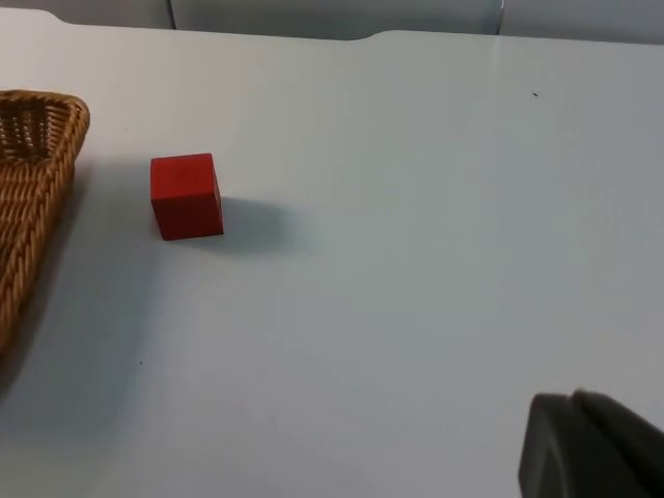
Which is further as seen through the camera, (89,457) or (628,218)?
(628,218)

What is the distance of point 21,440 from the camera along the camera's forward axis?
40.7 centimetres

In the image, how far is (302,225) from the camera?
0.535 metres

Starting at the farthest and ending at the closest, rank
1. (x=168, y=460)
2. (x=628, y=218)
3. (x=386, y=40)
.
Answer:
1. (x=386, y=40)
2. (x=628, y=218)
3. (x=168, y=460)

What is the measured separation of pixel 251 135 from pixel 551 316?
1.073ft

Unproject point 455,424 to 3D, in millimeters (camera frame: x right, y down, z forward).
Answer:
(81, 103, 413)

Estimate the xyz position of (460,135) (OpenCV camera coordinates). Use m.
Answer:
(0.126, -0.128, 0.616)

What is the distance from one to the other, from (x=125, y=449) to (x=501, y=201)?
0.361 m

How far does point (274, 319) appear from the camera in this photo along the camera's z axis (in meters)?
0.470

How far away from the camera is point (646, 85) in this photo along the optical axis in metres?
0.670

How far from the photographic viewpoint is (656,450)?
96 mm

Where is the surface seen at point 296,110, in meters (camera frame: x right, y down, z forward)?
(-0.035, -0.160, 0.645)

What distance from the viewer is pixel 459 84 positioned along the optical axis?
2.211 feet

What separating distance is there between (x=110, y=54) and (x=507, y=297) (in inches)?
20.33

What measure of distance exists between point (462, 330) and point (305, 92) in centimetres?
33.0

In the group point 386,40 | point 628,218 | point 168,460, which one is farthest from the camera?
point 386,40

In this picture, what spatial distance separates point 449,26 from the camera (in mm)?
794

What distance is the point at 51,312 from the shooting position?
1.555 feet

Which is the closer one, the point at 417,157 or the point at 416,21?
the point at 417,157

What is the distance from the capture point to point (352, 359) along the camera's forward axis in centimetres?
44.7

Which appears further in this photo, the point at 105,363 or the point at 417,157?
the point at 417,157

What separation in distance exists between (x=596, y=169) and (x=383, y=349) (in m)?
0.283

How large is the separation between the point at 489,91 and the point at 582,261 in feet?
0.793
